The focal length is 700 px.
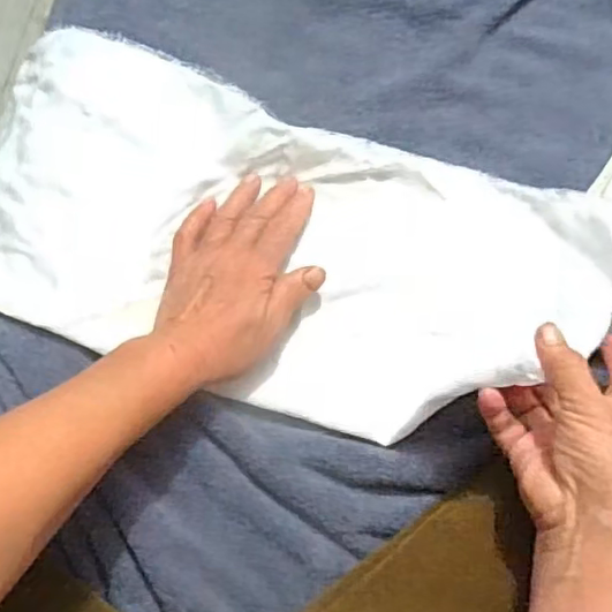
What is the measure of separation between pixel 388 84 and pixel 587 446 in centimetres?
30.3

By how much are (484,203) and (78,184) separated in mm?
292

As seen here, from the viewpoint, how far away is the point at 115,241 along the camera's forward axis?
486mm

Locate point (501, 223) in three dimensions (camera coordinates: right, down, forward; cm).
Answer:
(14.2, -6.0, 52.1)

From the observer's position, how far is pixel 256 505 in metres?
0.467

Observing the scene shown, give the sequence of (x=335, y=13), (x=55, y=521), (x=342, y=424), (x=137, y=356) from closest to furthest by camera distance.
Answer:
1. (x=55, y=521)
2. (x=137, y=356)
3. (x=342, y=424)
4. (x=335, y=13)

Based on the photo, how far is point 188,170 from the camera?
50.9 cm

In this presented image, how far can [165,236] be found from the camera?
49.7cm

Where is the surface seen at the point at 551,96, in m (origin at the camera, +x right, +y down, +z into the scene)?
(0.188, -0.161, 0.559)

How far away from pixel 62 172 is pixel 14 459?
23.9 centimetres

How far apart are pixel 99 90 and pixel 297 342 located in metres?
0.229

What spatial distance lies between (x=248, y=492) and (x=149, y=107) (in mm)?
280

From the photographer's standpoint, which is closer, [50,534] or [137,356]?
[50,534]

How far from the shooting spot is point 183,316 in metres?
0.445

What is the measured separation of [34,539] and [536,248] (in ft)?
1.264

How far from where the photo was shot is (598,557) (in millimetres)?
354

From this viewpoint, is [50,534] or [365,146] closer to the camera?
[50,534]

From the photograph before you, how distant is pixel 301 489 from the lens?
1.547ft

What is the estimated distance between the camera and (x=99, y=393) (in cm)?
37.2

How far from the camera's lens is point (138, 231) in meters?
0.493

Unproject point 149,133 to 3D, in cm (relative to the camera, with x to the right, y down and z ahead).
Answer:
(-11.2, -12.3, 50.1)

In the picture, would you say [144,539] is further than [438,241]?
No

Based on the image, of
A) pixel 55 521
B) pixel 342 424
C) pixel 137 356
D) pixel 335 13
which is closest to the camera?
pixel 55 521
